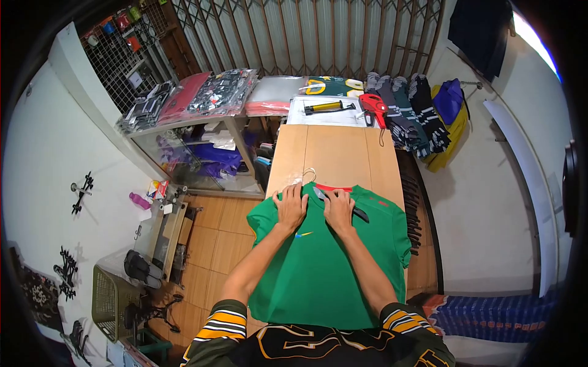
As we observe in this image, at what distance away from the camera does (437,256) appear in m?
1.232

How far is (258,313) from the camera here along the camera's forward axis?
0.491 metres

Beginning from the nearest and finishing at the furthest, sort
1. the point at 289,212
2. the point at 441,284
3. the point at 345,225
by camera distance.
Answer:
the point at 345,225
the point at 289,212
the point at 441,284

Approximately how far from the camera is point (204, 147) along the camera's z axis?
4.589 ft

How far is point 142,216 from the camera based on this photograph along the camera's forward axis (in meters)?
1.359

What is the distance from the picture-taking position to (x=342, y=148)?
0.727 metres

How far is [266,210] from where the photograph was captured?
2.077 feet

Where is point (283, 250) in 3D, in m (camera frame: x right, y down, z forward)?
(-0.022, 0.198, 0.579)

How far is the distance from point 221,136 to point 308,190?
0.661 metres

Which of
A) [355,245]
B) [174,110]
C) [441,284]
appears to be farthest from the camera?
[441,284]

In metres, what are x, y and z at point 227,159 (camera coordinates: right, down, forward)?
(-0.449, -0.207, 1.273)

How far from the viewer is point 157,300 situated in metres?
1.353

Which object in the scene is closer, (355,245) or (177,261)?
(355,245)

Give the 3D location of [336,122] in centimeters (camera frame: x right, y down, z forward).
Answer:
(21.4, -30.4, 81.6)

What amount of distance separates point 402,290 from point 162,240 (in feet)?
6.226

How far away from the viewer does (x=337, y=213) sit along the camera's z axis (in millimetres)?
539

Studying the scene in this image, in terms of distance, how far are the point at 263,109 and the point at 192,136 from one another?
0.591 meters

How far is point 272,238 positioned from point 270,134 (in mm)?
1045

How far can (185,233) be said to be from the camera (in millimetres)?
1512

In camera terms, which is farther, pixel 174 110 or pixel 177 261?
pixel 177 261

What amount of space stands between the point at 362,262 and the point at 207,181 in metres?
1.748

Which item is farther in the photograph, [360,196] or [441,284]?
[441,284]

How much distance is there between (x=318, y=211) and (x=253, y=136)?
94.9 cm
